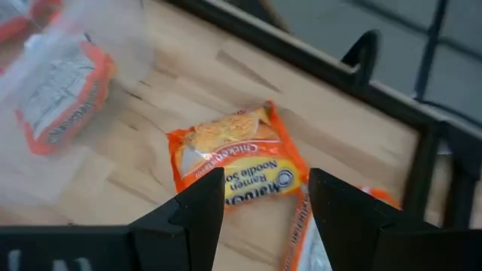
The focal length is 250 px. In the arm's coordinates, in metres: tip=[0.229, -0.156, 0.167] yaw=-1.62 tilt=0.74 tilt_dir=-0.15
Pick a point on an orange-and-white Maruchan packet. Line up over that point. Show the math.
Orange-and-white Maruchan packet: at (242, 142)
Going straight down, the gripper lands at: (236, 212)
Gap right in the picture ~ 0.003 m
Gap up in the picture ~ 0.067 m
Picture right, in the arm's axes = (cos(yaw), sin(yaw)) = (cos(-1.62), sin(-1.62)) = (-0.049, -0.999)
Picture up, in the arm's axes = (-sin(yaw), cos(yaw)) = (0.999, -0.049)
Move = gap right * picture right + gap up * picture up = 0.003 * (-0.049, -0.999) + 0.067 * (0.999, -0.049) = (0.067, -0.006) m
New position = tip + move = (0.229, -0.156) + (0.067, -0.006) = (0.296, -0.162) m
Distance to move = sqrt(0.067**2 + (-0.006)**2) = 0.067 m
Already lined up (within 0.02 m)? 0.067 >= 0.02, so no
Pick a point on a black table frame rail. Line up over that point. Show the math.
Black table frame rail: at (439, 129)
Going straight down, the gripper lands at: (236, 212)
Gap right in the picture ~ 0.250 m
Gap up in the picture ~ 0.100 m
Picture right, in the arm's axes = (cos(yaw), sin(yaw)) = (cos(-1.62), sin(-1.62)) = (-0.049, -0.999)
Picture up, in the arm's axes = (-sin(yaw), cos(yaw)) = (0.999, -0.049)
Move = gap right * picture right + gap up * picture up = 0.250 * (-0.049, -0.999) + 0.100 * (0.999, -0.049) = (0.088, -0.255) m
New position = tip + move = (0.229, -0.156) + (0.088, -0.255) = (0.317, -0.411) m
Distance to move = sqrt(0.088**2 + (-0.255)**2) = 0.270 m
Already lined up (within 0.02 m)? 0.270 >= 0.02, so no
